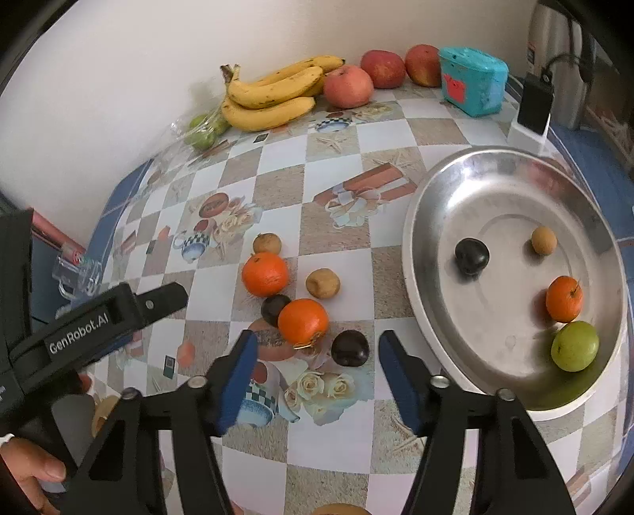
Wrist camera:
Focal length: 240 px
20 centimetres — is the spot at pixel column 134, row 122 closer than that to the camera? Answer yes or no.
No
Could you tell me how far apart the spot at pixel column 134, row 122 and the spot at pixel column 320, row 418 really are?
73.6 centimetres
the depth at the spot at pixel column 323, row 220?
23.1 centimetres
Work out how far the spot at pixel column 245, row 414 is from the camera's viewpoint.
17.9 centimetres
